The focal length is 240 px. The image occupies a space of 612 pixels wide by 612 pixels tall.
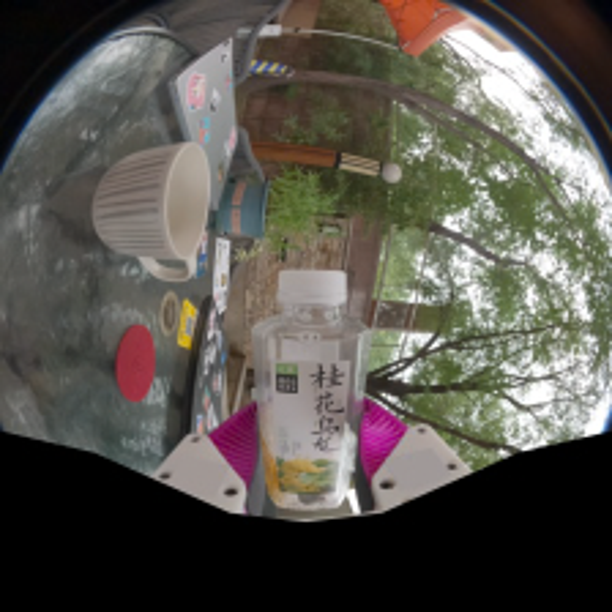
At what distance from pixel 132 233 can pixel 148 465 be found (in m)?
0.277

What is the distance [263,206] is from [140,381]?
407 mm

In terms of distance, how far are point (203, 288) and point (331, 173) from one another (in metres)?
2.478

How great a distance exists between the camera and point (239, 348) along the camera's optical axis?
3693mm

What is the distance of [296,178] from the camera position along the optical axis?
0.510 metres

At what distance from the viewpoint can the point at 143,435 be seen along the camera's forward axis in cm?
20.3

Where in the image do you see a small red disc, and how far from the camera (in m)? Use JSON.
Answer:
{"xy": [132, 353], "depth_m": 0.204}

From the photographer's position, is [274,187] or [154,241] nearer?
[154,241]

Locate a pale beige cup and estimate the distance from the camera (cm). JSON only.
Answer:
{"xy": [157, 206], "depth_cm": 11.2}

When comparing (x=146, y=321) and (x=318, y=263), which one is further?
(x=318, y=263)

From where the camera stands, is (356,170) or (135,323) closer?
(135,323)

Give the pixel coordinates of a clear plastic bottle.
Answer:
[307, 383]

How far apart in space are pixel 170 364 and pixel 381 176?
2.677 meters

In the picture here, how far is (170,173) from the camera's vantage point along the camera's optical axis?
11.0cm

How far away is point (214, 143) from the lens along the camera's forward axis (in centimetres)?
34.9

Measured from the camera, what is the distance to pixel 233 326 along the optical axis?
3543 millimetres

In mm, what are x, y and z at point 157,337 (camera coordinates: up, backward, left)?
(-44, -272, 201)

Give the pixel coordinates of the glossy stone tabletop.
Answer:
[83, 274]

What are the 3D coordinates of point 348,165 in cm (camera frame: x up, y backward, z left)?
(149.3, -222.2, -43.8)

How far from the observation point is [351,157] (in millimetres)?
2176

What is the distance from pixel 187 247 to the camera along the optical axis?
17.6 centimetres
